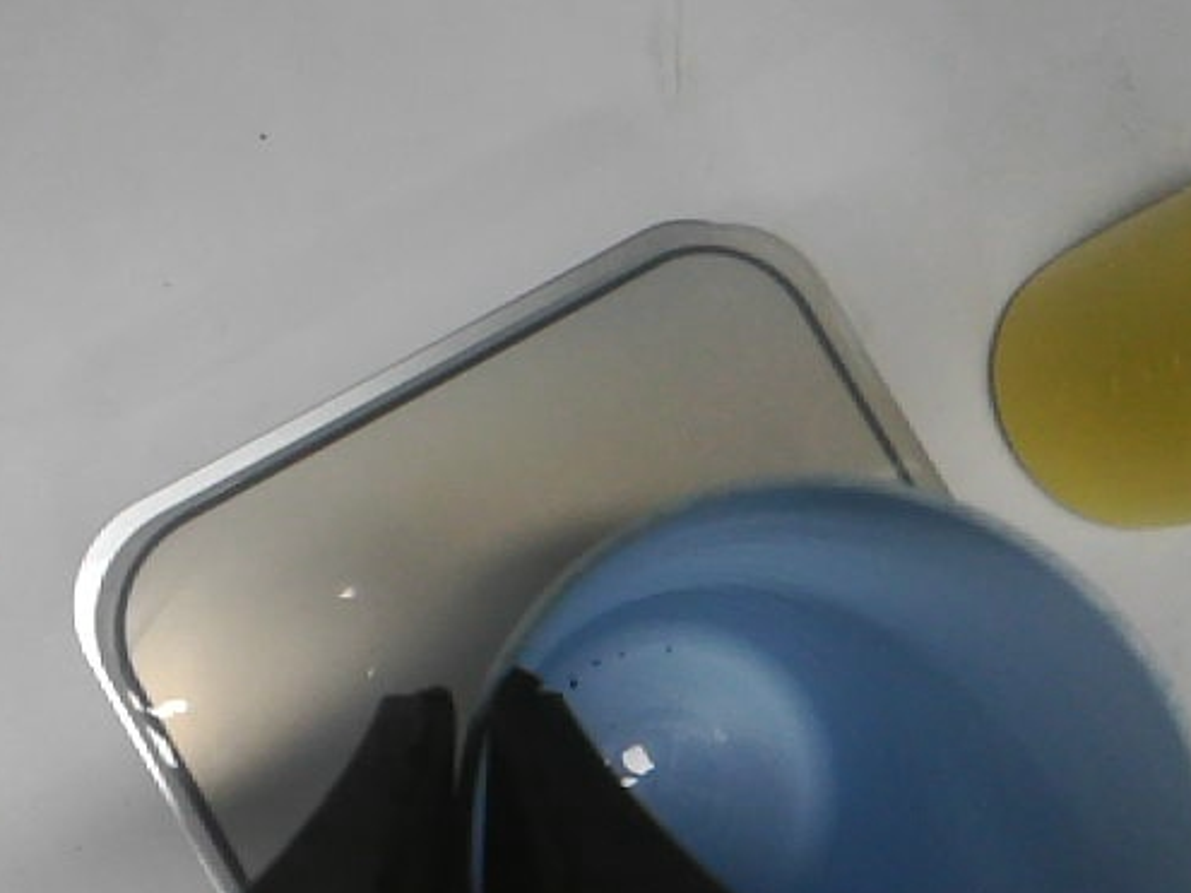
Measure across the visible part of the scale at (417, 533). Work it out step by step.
Real size ~ 14.0 cm
Opposite edges: (128, 733), (848, 321)
Size in pixels = sqrt((848 - 128)**2 + (733 - 321)**2) = 830 px
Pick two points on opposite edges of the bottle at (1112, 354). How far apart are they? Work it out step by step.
Real size ~ 6.0 cm
Opposite edges: (1112, 222), (1112, 525)
Size in pixels = 525 - 222 = 303 px
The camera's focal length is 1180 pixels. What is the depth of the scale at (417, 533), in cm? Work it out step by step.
Depth = focal length * real size / size in pixels = 1180 * 14.0 / 830 = 19.9 cm
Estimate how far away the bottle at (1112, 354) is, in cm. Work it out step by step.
Depth = focal length * real size / size in pixels = 1180 * 6.0 / 303 = 23.4 cm
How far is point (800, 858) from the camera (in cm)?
19.0
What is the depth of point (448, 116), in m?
0.242
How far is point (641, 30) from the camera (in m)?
0.250
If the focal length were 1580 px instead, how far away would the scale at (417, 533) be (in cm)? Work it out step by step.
Depth = focal length * real size / size in pixels = 1580 * 14.0 / 830 = 26.7 cm
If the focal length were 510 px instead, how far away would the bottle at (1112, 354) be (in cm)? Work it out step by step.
Depth = focal length * real size / size in pixels = 510 * 6.0 / 303 = 10.1 cm
